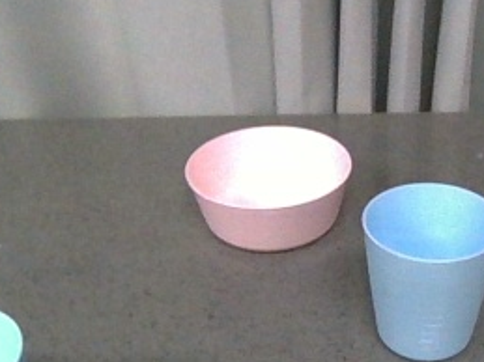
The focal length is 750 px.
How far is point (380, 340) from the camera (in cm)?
44.7
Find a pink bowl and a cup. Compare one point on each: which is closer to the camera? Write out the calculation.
Pink bowl: pixel (266, 183), depth ≈ 59.4 cm
Cup: pixel (432, 236), depth ≈ 44.7 cm
Compare the depths: 44.7 < 59.4
Closer to the camera: cup
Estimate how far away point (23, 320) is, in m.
0.47
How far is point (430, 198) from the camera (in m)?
0.44
